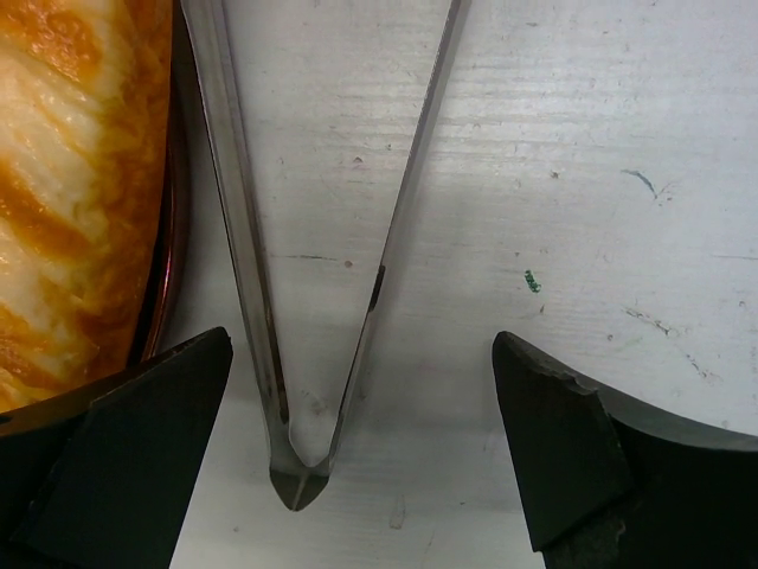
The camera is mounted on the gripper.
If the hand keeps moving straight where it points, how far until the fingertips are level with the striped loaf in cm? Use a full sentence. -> Only counting the approach direction, the striped loaf is forward of the fingertip plane by 0.8 cm.
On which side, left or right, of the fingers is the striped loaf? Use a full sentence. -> Compared with the jaws, the striped loaf is off to the left.
